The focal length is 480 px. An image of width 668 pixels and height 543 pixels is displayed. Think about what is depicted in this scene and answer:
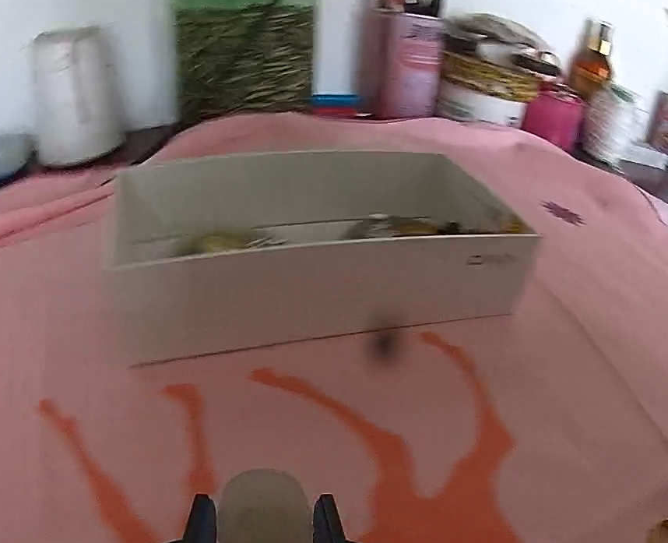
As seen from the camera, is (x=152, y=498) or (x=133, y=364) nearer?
(x=152, y=498)

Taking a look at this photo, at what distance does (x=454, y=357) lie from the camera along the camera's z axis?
0.199 metres

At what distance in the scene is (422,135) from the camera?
423 millimetres

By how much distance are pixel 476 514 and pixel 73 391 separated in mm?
154

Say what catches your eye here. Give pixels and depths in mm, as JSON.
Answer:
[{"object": "pale pendant", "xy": [264, 530], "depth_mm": 113}, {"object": "white box", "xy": [318, 296], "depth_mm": 185}]

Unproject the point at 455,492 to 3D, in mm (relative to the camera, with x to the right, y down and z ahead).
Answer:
(43, 71, 145)

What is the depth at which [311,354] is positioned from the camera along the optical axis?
19.0 cm

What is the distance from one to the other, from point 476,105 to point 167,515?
0.442 m

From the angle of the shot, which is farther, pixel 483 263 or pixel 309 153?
pixel 309 153

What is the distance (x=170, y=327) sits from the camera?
16.9 centimetres

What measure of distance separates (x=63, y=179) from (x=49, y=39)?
13.5cm

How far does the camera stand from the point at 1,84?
1.105 feet

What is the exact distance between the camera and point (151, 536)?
0.118 meters

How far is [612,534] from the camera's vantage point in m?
0.135

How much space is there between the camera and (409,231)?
0.247 meters

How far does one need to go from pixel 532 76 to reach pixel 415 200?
25.7cm

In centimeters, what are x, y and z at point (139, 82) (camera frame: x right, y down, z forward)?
(-16.9, -18.5, 39.7)

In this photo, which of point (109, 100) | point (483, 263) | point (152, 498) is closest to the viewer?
point (152, 498)
